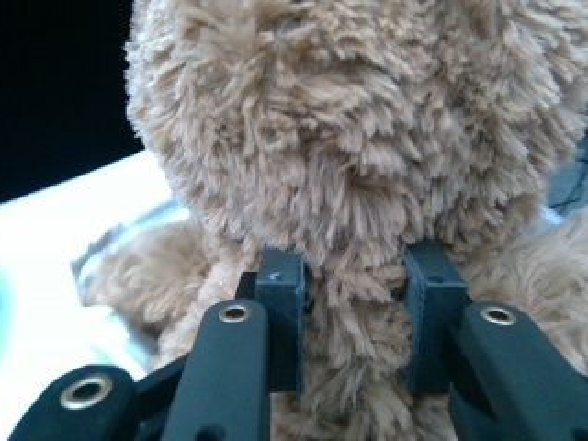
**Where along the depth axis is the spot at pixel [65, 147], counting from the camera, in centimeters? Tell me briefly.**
The camera sees the spot at pixel [65, 147] at a depth of 97.2 centimeters.

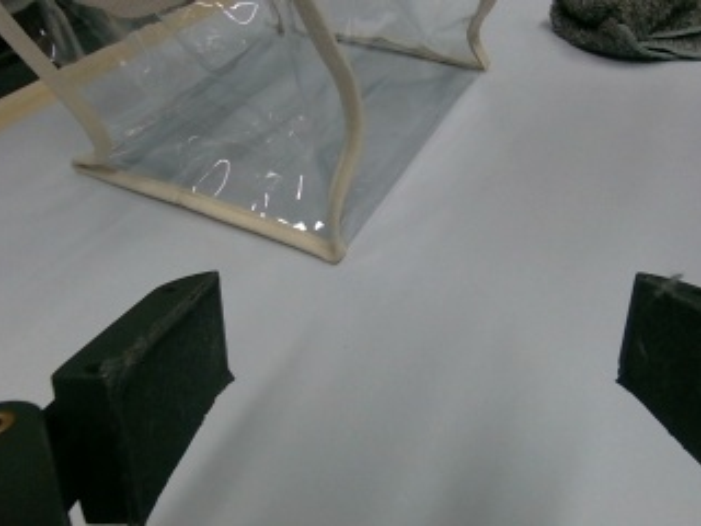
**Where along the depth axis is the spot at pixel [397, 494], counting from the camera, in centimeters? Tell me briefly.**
The camera sees the spot at pixel [397, 494] at a depth of 18.1 centimeters.

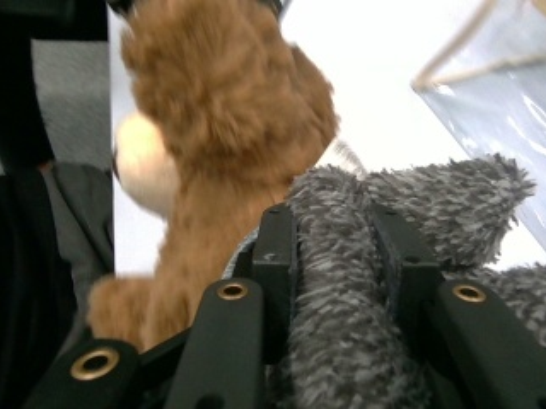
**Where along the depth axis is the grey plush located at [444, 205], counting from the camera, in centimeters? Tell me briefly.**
The camera sees the grey plush located at [444, 205] at a depth of 9.4 centimeters.

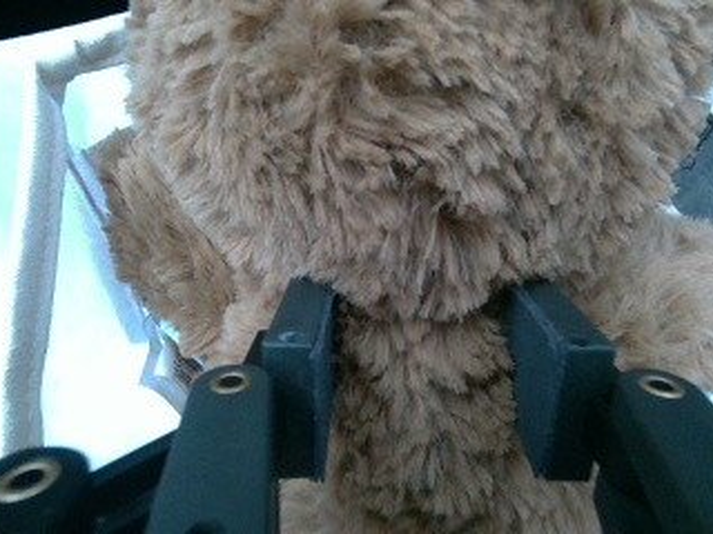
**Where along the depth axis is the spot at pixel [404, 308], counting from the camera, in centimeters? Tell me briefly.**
The camera sees the spot at pixel [404, 308] at a depth of 8.9 centimeters.

